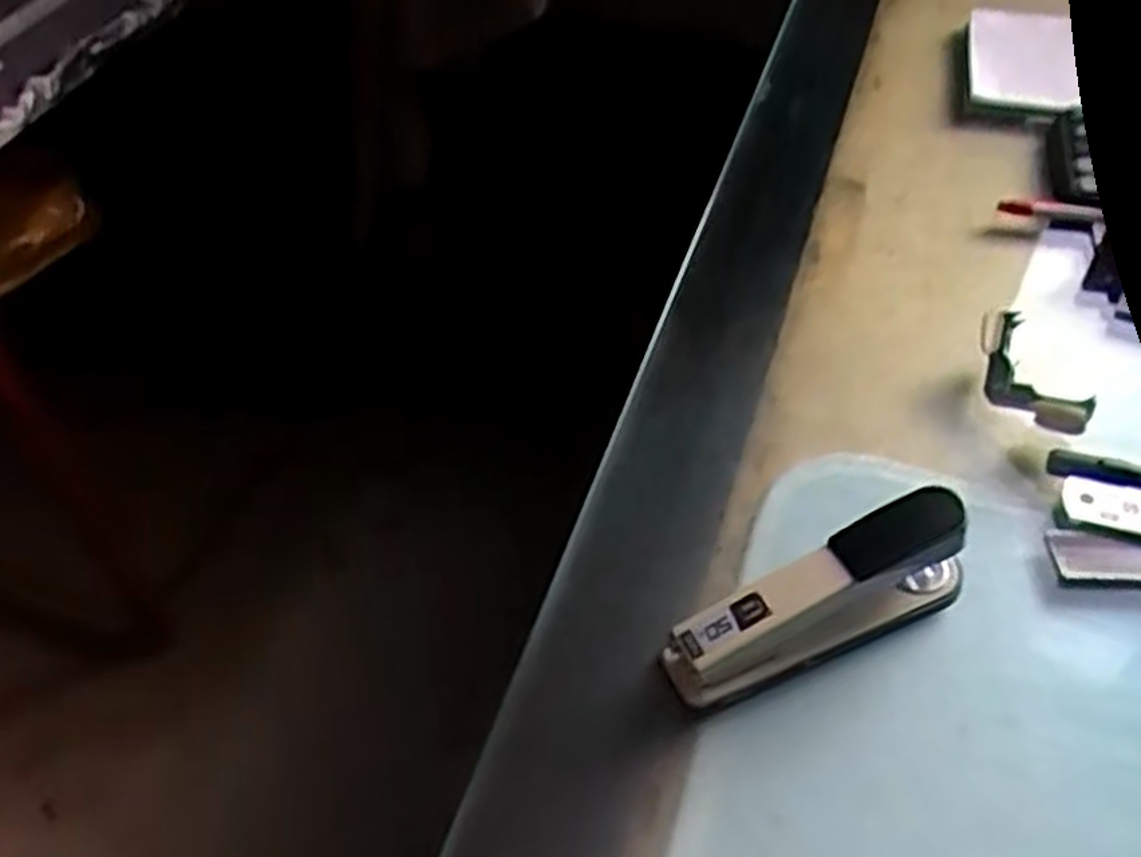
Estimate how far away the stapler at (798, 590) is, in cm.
46.6
